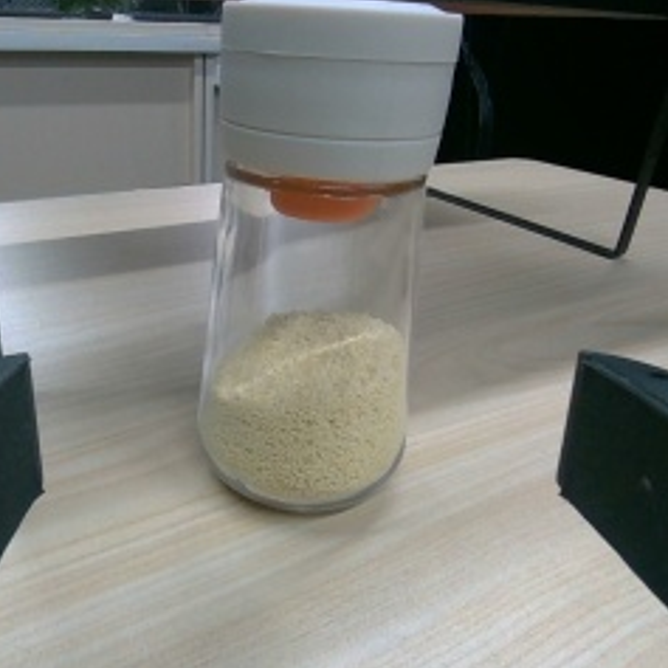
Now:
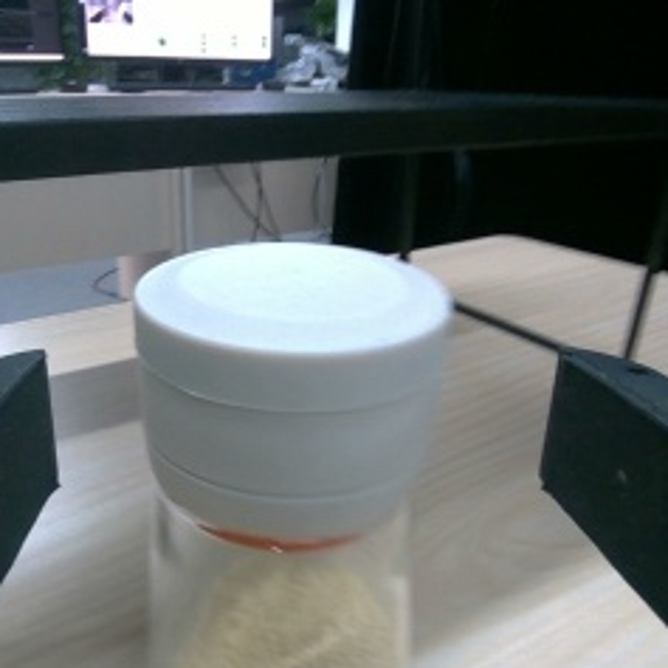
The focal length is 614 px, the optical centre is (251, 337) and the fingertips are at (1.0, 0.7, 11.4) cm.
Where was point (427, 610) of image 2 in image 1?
[426, 388]
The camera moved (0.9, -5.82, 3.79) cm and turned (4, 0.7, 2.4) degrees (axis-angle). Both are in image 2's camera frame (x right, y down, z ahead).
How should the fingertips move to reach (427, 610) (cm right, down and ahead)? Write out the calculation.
In image 1: (426, 388)
Lens distortion: small
Without the rotation = (426, 388) rotated by (-4, -0.7, -2.4) degrees = (422, 424)
Parallax in y = 424 - 610 = -186 px
Pixels from centre = 424 - 337 = 87 px
Depth = (focal length · move down - pixels from centre · move ahead) / parallax = (614 · (-5.82) - 87 · 3.79) / (-186) = (-3573.48 - 329.73) / (-186) = -3903.21 / (-186) = 21.0 cm
Right of the camera = (x - centre x) · depth / focal length = (427 - 251) · 21.0 / 614 = 6.0 cm
Down from the camera = (y - centre y) · depth / focal length = (610 - 337) · 21.0 / 614 = 9.3 cm
From the fingertips = (right, down, depth) - fingertips = (6.0, 9.3, 21.0) - (1.0, 0.7, 11.4) = (5.0, 8.6, 9.6) cm
Would closing now pinch that exact spot? no
